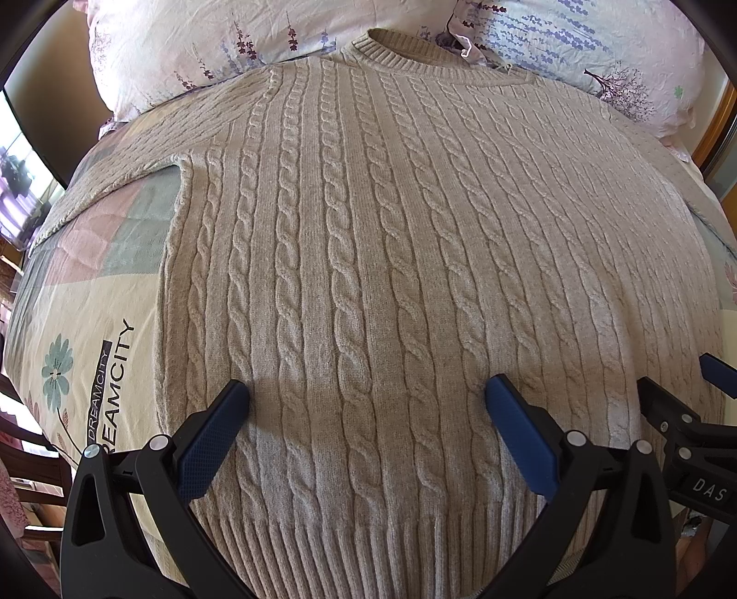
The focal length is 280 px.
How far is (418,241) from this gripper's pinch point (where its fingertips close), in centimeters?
6.9

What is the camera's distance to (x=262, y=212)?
144 millimetres

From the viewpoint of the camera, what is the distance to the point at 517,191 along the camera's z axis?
0.15m

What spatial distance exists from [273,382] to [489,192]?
0.15m

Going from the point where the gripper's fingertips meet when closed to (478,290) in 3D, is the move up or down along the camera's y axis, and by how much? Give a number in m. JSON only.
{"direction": "up", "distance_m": 0.039}

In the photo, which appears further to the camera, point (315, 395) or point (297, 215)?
point (297, 215)

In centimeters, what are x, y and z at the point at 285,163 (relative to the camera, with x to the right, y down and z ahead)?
(-5.1, -8.7, 16.0)

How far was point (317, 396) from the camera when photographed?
0.11m

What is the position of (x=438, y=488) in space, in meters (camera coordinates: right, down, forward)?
(0.029, 0.075, 0.093)

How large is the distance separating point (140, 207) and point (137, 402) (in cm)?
15.9

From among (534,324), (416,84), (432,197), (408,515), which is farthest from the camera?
(416,84)

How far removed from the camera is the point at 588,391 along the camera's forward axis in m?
0.10

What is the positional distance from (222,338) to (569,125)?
13.42 inches

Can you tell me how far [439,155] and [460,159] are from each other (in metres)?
0.01

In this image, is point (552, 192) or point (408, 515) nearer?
point (408, 515)

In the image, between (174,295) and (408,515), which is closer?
(408,515)

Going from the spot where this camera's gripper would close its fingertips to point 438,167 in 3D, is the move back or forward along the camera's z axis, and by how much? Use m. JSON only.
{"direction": "forward", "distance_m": 0.028}

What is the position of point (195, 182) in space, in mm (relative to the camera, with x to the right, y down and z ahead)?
(-117, -82, 157)

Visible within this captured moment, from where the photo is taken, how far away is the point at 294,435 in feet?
0.34

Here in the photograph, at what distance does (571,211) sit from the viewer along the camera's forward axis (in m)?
0.14

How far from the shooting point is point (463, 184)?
0.15 m

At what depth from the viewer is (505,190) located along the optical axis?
0.492 feet

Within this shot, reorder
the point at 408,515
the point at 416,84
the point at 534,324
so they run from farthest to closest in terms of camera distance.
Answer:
the point at 416,84 > the point at 534,324 > the point at 408,515

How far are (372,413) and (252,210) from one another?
0.402 ft

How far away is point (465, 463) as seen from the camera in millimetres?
97

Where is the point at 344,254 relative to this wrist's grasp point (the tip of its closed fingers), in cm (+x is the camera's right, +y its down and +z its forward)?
(-1.0, -5.7, 0.2)

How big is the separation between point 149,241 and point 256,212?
0.09 meters
